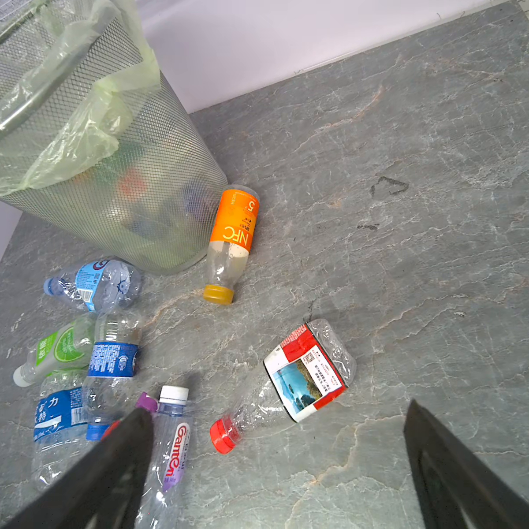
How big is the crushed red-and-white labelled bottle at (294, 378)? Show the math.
Physical size ≈ 17.0 cm
Endpoints: (212, 442), (342, 343)
Size in the image = √((342 - 212)² + (442 - 343)²) = 163 px
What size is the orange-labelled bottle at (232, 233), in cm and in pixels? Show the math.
Physical size ≈ 15.8 cm
Endpoints: (215, 302), (245, 187)
Size in the image = √((245 - 215)² + (302 - 187)²) = 119 px
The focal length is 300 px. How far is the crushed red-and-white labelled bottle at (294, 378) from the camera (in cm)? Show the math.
Depth = focal length × physical size / size in the image = 300 × 17.0 / 163 = 31.3 cm
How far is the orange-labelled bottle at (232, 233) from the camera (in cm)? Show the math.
Depth = focal length × physical size / size in the image = 300 × 15.8 / 119 = 39.8 cm
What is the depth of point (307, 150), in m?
0.50
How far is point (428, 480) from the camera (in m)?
0.08
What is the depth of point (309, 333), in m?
0.34
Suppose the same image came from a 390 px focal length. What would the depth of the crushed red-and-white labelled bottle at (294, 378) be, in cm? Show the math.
Depth = focal length × physical size / size in the image = 390 × 17.0 / 163 = 40.7 cm
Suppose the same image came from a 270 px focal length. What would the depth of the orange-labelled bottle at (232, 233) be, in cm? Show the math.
Depth = focal length × physical size / size in the image = 270 × 15.8 / 119 = 35.8 cm
